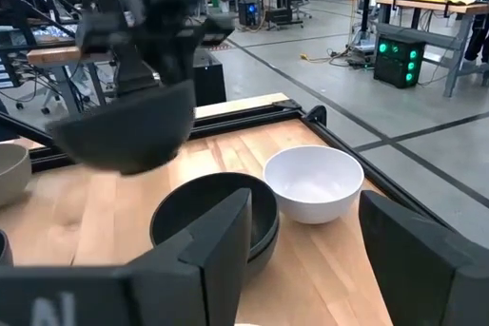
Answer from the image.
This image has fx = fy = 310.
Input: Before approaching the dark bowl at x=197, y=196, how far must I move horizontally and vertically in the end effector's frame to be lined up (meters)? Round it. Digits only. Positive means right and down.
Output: (-0.12, 0.15)
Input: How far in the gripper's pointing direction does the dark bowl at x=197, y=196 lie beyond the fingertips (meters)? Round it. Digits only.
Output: 0.28
